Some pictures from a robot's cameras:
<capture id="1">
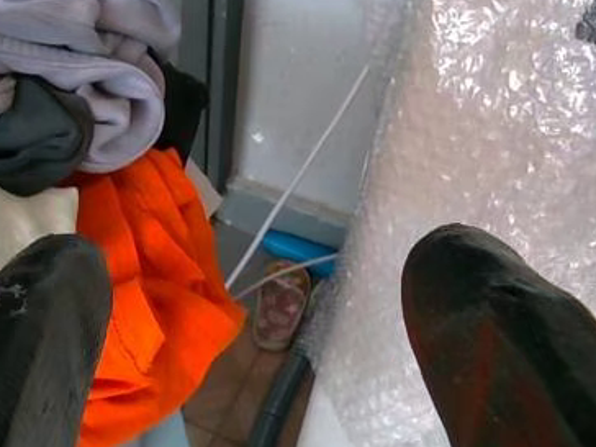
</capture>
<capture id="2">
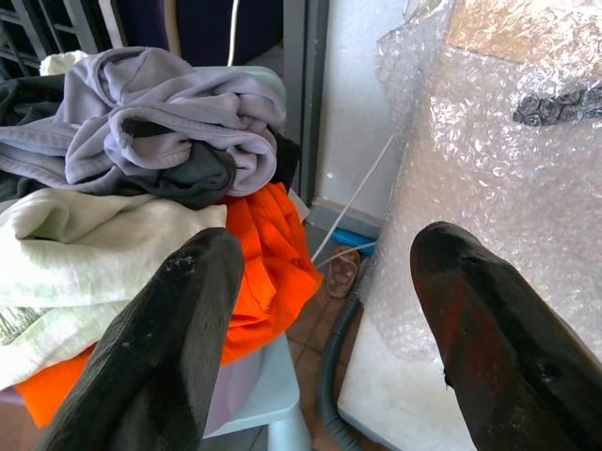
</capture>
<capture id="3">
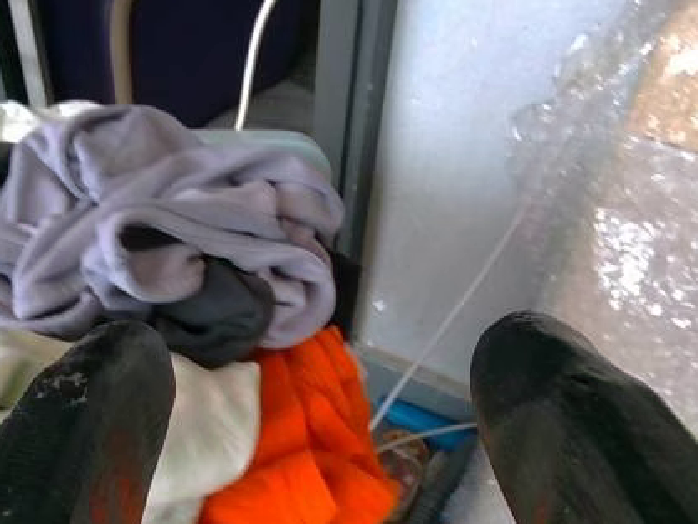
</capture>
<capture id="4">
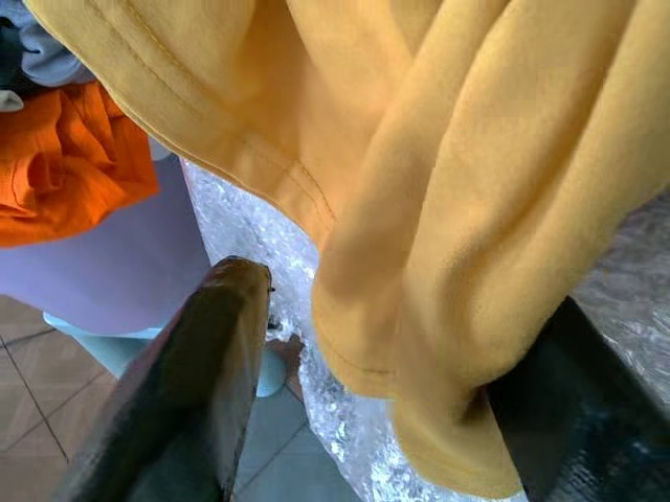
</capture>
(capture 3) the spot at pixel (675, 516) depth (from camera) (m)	0.062
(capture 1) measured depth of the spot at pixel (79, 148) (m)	0.295
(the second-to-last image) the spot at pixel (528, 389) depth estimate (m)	0.087
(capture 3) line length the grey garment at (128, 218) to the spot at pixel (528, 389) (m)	0.242
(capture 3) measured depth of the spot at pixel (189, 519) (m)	0.287
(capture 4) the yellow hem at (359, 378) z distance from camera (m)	0.115
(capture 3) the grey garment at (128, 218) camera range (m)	0.296
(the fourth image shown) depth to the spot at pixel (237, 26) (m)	0.087
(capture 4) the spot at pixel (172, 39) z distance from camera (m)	0.089
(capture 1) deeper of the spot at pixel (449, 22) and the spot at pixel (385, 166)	spot at pixel (385, 166)
